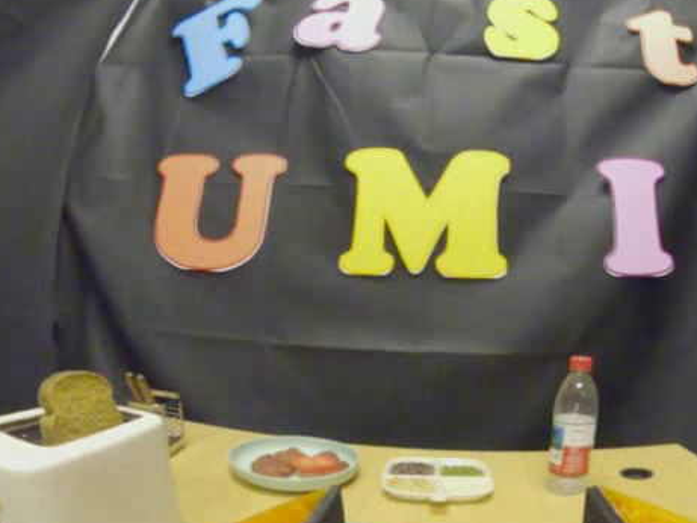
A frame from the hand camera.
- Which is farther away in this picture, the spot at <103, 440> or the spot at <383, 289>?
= spot at <383, 289>
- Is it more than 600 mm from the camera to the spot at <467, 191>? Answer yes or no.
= Yes.
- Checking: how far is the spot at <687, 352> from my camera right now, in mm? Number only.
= 863
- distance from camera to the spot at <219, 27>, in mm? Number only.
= 1175
